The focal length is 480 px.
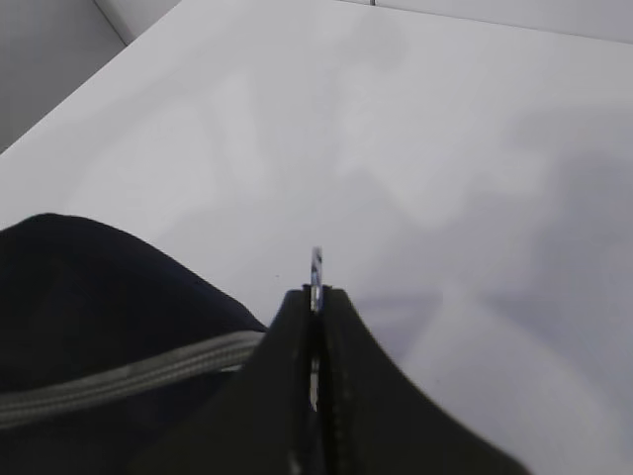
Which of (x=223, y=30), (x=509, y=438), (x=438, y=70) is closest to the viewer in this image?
(x=509, y=438)

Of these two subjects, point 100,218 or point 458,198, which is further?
point 100,218

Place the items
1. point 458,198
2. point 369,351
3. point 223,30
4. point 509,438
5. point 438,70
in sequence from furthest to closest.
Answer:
point 223,30, point 438,70, point 458,198, point 509,438, point 369,351

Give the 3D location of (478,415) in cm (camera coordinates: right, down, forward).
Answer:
(8.5, 10.5, 26.0)

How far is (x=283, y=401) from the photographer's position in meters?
0.073

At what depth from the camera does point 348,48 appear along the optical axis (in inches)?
19.60

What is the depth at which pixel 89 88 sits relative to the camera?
0.633m

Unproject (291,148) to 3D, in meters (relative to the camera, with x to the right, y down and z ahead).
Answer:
(-0.024, -0.063, 0.436)

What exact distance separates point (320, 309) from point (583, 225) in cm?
25.9

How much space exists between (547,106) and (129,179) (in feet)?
1.258

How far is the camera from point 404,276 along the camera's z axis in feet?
1.058

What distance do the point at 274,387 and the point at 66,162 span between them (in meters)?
0.548

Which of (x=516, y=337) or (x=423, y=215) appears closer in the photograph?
(x=516, y=337)

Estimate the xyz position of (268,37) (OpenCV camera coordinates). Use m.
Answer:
(-0.058, -0.210, 0.564)

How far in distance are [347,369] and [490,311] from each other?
9.15 inches

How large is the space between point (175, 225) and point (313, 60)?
0.732 ft

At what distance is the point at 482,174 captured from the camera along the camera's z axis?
35.1cm

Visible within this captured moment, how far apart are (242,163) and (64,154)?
0.245 meters

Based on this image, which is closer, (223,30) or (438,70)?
(438,70)

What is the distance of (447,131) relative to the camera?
38.8cm

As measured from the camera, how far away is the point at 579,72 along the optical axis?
38.0 centimetres

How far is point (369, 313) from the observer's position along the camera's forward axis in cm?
31.5

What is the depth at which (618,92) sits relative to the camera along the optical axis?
0.356 m
